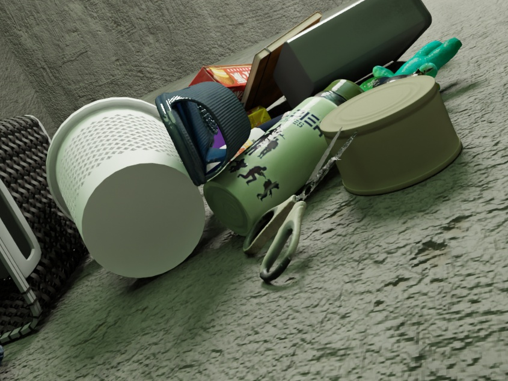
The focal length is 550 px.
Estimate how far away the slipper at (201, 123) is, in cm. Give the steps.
Opposite edges: (162, 93), (205, 183)
True span across the line of sight ≈ 11.5 cm
Apparent span = sqrt((205 - 162)^2 + (183 - 93)^2) = 100 px
Distance = focal length * true span / apparent span = 550 * 11.5 / 100 = 63.2 cm
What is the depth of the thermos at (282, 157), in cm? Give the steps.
Opposite edges: (216, 219), (361, 90)
True span across the line of sight ≈ 22.6 cm
Apparent span = sqrt((361 - 216)^2 + (219 - 90)^2) = 194 px
Distance = focal length * true span / apparent span = 550 * 22.6 / 194 = 64.1 cm
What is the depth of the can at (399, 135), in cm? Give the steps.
Opposite edges: (336, 165), (450, 119)
True span across the line of sight ≈ 12.8 cm
Apparent span = sqrt((450 - 336)^2 + (165 - 119)^2) = 123 px
Distance = focal length * true span / apparent span = 550 * 12.8 / 123 = 57.2 cm
